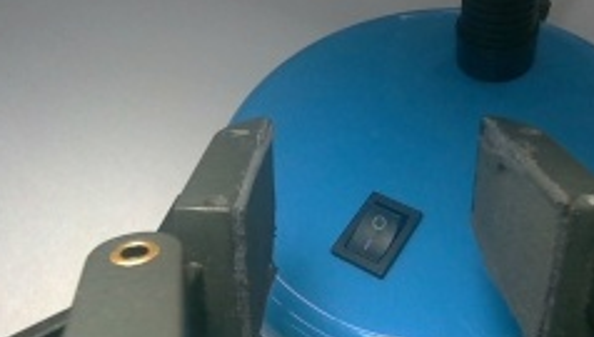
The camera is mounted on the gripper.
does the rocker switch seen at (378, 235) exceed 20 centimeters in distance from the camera no
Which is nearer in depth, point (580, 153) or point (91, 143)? point (580, 153)
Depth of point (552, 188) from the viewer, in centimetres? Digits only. 8
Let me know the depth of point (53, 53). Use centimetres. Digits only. 26
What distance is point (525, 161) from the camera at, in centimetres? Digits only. 8
